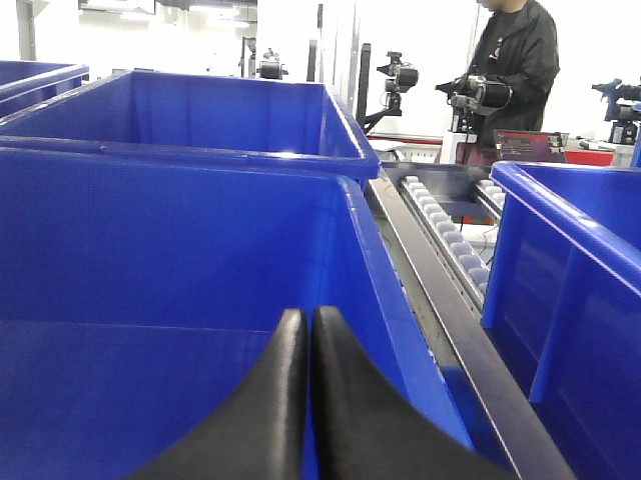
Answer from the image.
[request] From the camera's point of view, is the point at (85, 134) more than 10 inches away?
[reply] Yes.
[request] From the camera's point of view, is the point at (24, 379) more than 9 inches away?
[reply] Yes.
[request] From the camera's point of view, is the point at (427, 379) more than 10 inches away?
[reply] No.
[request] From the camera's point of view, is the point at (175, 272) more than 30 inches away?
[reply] No.
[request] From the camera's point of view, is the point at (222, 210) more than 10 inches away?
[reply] Yes.
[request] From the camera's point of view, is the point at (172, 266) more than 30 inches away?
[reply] No.
